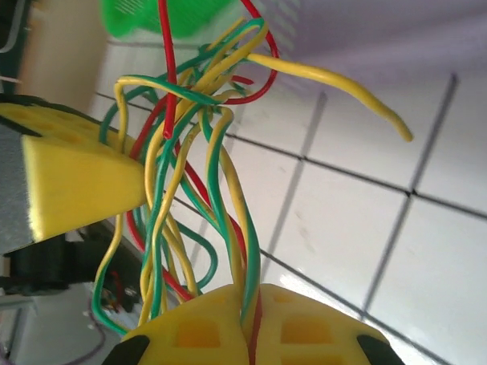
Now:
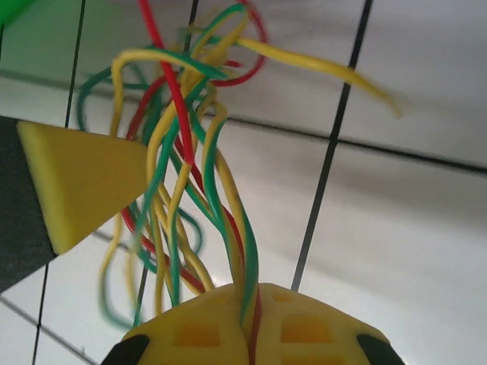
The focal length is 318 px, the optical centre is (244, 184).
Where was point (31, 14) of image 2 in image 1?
[235, 5]
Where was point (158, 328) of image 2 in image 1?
on the gripper
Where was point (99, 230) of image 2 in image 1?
[265, 143]
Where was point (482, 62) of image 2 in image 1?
out of view
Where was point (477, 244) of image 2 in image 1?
out of view
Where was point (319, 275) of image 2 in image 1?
[442, 155]
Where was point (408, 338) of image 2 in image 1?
out of view
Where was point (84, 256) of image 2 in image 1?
[251, 163]
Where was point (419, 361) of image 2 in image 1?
out of view
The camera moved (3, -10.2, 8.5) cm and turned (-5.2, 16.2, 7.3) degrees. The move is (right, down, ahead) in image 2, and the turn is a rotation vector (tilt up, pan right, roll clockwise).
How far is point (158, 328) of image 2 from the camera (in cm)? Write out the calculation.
In image 1: it moves with the camera, so can't triangulate
Depth by eye ~ 6.7 cm
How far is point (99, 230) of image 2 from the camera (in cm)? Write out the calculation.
In image 1: (265, 143)
Lens distortion: small
Corrected for the turn = (265, 143) rotated by (5.2, -16.2, -7.3) degrees = (166, 115)
Shift in y = 115 - 230 = -115 px
Pixels from centre = 115 - 184 = -69 px
Depth = (focal length * move down - pixels from centre * move ahead) / shift = (318 * (-10.2) - (-69) * 8.5) / (-115) = (-3243.6 - (-586.5)) / (-115) = -2657.1 / (-115) = 23.1 cm
